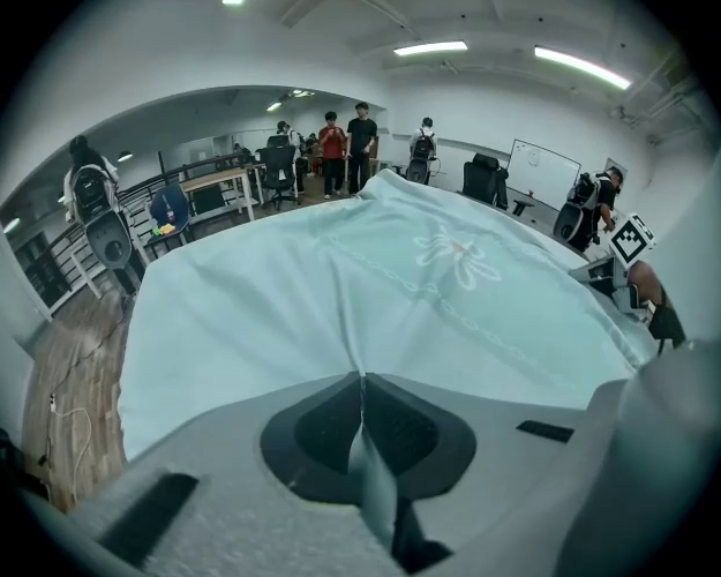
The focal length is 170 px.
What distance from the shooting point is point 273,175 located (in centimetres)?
220.2

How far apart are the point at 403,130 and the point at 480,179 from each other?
111.84 inches

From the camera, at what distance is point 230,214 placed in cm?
242.7

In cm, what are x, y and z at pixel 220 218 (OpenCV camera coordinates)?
(-228.6, -114.7, 230.1)

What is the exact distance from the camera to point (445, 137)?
279.4 cm

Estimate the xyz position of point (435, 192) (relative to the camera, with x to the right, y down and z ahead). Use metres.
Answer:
(0.230, -0.296, 0.472)

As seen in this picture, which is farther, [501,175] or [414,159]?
[414,159]

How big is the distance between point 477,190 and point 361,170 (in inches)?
77.06

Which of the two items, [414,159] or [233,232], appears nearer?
[233,232]

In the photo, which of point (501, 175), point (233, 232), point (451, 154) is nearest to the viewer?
point (233, 232)

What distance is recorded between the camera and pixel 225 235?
0.851 feet

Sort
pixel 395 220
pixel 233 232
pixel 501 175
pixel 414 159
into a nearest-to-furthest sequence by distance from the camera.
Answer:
1. pixel 233 232
2. pixel 395 220
3. pixel 501 175
4. pixel 414 159

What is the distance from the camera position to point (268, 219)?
31.1cm

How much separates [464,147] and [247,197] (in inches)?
160.41

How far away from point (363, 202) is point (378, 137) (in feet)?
16.580

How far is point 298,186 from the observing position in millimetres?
3193

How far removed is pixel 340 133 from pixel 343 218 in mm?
3373

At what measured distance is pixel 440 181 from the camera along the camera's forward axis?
3455mm

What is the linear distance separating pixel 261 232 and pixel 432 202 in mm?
455

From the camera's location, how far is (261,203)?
2655 mm

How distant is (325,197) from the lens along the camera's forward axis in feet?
10.302

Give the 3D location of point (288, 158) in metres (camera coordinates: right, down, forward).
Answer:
(-1.072, -1.952, 2.157)
